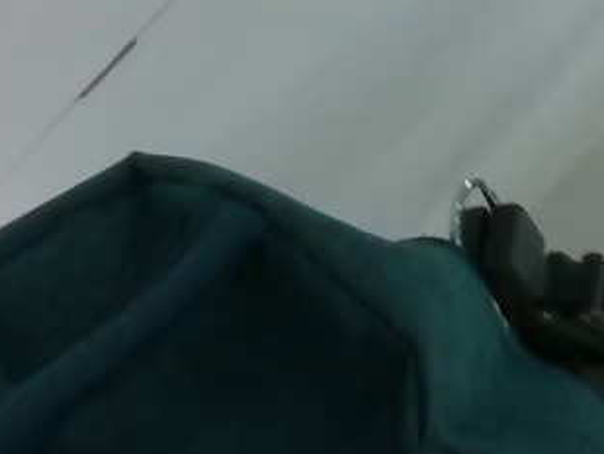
The camera is separated from the spot at pixel <446, 24> by 0.876 m.
From where the picture was taken, the spot at pixel <163, 106> is about 0.686 m away.
The distance from the camera to the spot at pixel <601, 44> is 1.188 m.
Along the camera's viewing axis, the spot at pixel <241, 161> is 0.809 m out.
In the depth comparison of the spot at pixel <595, 163> and the spot at pixel <434, 77>, the closer one is the spot at pixel <434, 77>.
In camera coordinates, the spot at pixel <548, 159> has a depth of 1.404 m.
The distance of the spot at pixel <163, 106> from the spot at pixel <595, 163> is about 0.939 m.
